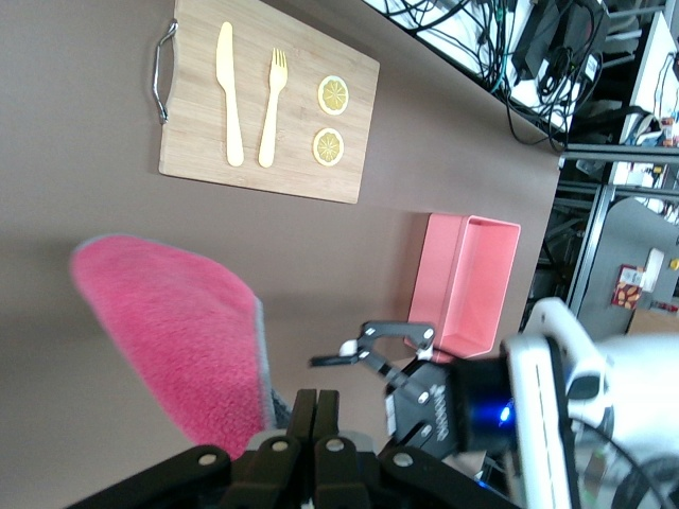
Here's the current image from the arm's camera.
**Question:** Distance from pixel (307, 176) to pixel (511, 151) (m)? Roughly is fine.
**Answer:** 0.72 meters

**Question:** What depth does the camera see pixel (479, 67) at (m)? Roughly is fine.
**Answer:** 0.98 meters

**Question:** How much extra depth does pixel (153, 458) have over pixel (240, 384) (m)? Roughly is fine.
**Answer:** 0.43 meters

